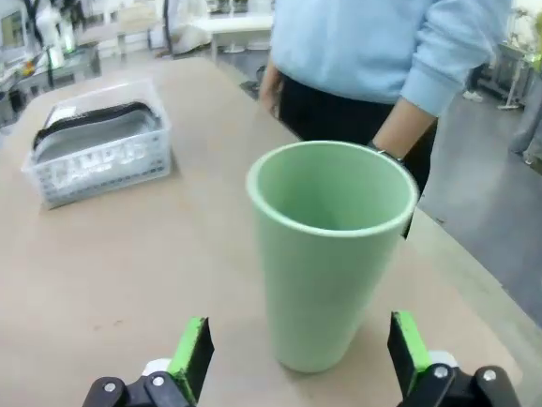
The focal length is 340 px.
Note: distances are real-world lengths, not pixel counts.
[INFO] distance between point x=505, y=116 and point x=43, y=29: 15.0ft
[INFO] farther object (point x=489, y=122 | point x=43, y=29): point x=489, y=122
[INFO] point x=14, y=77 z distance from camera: 5.8ft
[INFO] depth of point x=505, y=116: 11.0ft
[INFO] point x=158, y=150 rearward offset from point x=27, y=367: 0.7ft
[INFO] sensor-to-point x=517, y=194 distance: 6.7ft
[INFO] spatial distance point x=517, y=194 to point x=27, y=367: 9.0ft
